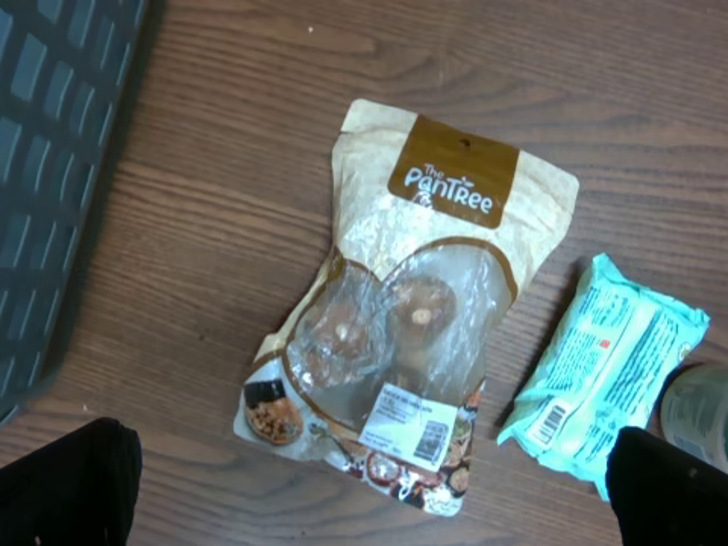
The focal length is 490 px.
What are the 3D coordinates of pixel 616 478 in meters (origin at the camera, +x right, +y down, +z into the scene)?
(0.048, 0.039, 0.093)

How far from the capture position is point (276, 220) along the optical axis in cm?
31.9

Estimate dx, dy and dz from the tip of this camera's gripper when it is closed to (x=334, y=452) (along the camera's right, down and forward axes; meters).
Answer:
(-0.017, 0.070, 0.188)

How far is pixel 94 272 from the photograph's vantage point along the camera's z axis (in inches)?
12.61

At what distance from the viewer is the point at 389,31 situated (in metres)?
0.33

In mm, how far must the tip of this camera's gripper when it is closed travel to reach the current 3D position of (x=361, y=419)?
191

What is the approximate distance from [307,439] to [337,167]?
16.4 centimetres

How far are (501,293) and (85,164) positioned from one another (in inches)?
9.49

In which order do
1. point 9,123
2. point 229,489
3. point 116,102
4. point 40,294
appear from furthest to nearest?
point 229,489
point 116,102
point 40,294
point 9,123

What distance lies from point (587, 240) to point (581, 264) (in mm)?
16

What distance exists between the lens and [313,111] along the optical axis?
0.32 m

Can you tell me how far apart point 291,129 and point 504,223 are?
0.15m

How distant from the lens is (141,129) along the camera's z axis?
32.5 cm

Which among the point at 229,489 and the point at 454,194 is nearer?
the point at 454,194

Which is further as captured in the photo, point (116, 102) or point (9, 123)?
point (116, 102)

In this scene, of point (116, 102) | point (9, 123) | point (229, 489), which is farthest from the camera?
point (229, 489)

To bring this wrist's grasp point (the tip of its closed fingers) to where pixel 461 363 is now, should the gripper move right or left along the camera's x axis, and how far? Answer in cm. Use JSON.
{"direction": "right", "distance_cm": 5.6}

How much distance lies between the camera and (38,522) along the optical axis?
0.07 m

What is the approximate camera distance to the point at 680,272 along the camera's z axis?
12.26 inches

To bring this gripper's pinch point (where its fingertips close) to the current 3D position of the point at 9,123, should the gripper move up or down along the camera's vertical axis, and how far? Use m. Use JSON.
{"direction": "up", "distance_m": 0.095}

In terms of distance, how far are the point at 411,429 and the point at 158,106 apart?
10.28 inches

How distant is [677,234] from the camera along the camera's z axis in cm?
31.3

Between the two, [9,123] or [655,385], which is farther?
[655,385]

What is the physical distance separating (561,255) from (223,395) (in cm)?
23.4

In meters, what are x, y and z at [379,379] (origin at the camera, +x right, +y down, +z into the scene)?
(0.009, 0.061, 0.281)

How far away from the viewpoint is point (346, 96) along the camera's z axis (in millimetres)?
323

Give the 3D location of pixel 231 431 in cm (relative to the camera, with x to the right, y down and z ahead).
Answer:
(-8.5, 10.1, 31.3)
